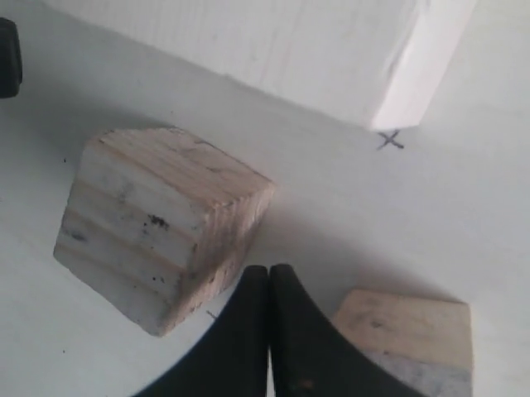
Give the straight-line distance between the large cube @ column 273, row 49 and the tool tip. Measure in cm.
around 7.6 centimetres

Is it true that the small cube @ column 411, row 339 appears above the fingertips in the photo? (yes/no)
no

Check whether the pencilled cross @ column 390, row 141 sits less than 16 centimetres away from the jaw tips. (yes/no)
yes

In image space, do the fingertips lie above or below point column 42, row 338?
above

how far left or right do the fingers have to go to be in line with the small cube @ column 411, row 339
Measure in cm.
4.0 centimetres right

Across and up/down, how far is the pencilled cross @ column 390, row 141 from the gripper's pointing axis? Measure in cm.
4.2 centimetres right / 3.8 centimetres up

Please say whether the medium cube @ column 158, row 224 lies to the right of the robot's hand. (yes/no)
no

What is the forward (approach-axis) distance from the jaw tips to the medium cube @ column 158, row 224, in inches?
around 0.5 inches

